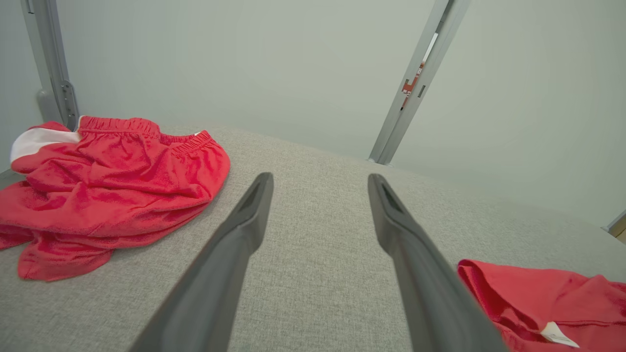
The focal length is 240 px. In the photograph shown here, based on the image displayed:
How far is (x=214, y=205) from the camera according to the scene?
0.838 feet

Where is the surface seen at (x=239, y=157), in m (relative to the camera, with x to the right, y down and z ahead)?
(-0.104, -0.016, 0.346)

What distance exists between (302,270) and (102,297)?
0.496ft

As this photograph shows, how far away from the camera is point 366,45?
2.025 ft

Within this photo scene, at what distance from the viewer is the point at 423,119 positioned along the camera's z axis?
707mm

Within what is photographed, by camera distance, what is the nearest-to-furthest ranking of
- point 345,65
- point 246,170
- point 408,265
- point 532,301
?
point 408,265, point 532,301, point 246,170, point 345,65

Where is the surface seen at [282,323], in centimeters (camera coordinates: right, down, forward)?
(-2.2, 11.7, 17.8)

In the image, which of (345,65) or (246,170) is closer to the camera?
(246,170)

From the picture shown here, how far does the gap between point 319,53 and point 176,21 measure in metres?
0.378

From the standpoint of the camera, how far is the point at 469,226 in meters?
0.340

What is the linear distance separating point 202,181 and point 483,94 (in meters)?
0.757

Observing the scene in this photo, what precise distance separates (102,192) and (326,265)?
8.03 inches

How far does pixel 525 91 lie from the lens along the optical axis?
25.36 inches

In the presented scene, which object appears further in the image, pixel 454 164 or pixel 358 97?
pixel 454 164

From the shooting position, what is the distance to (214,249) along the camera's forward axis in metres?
0.068

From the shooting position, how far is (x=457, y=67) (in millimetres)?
630

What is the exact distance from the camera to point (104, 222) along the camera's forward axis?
0.172 meters

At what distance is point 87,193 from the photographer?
192 mm

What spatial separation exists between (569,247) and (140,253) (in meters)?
0.605

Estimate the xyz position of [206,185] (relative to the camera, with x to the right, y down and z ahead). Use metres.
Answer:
(-0.109, 0.017, 0.246)

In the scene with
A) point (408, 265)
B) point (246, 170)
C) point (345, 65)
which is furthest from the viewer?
point (345, 65)

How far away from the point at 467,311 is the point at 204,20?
75.4 centimetres

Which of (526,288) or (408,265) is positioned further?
(526,288)
